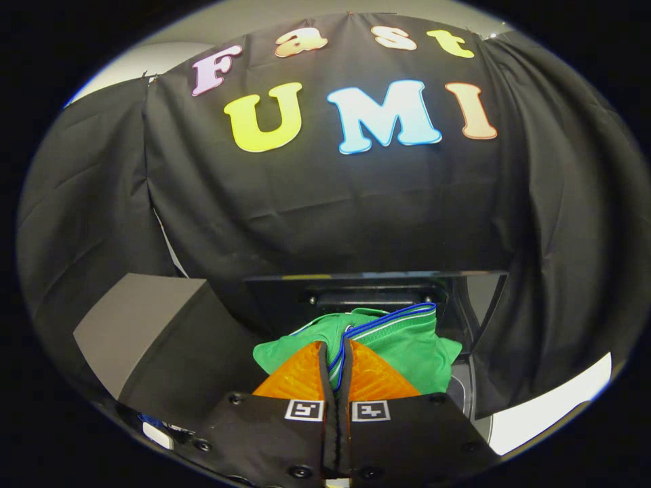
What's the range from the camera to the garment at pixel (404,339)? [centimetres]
Relative to the camera, the garment at pixel (404,339) sits at a depth of 13.2 centimetres.

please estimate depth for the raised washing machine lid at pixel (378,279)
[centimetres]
Along the camera's viewing axis, the raised washing machine lid at pixel (378,279) is 25.5 centimetres out.

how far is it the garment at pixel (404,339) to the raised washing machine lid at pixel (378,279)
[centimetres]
As the crow flies, the garment at pixel (404,339) to the raised washing machine lid at pixel (378,279) is 12.7 centimetres.

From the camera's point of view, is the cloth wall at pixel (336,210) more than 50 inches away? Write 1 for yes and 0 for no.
0

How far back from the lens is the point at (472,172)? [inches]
The camera is separated from the point at (472,172) by 25.6 inches.

